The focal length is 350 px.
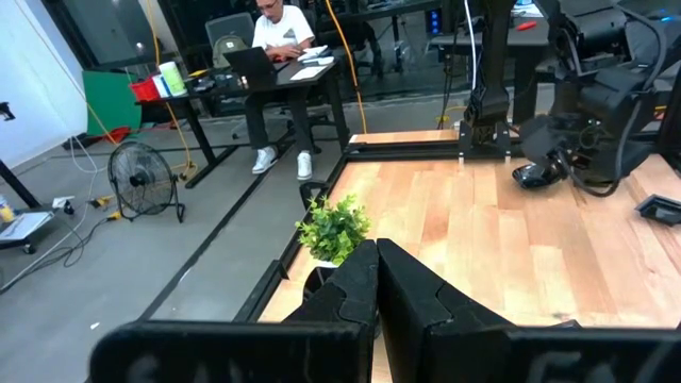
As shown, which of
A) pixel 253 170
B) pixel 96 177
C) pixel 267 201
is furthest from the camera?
pixel 96 177

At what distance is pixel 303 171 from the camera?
2.378 metres

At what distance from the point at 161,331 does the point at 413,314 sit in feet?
0.150

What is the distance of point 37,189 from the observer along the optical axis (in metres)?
2.991

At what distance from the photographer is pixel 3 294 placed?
1.887 meters

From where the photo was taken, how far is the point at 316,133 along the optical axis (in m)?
2.994

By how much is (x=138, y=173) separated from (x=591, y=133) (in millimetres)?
2390

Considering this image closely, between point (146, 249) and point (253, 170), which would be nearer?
point (146, 249)

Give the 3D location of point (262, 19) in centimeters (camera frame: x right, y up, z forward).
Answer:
(-56.4, 122.2, 237.8)

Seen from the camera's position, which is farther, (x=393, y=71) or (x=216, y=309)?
(x=393, y=71)

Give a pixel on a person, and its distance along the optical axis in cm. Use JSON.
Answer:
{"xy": [279, 44], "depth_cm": 234.8}

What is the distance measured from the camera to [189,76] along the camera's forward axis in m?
2.436

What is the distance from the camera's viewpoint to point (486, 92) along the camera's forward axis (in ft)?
2.435

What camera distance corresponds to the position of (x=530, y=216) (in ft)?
2.065

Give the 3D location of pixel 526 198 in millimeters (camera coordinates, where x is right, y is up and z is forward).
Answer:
(359, -6, 673)

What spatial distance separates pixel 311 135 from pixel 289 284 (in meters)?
1.912

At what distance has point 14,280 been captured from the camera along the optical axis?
197.1cm

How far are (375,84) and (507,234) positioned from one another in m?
3.221
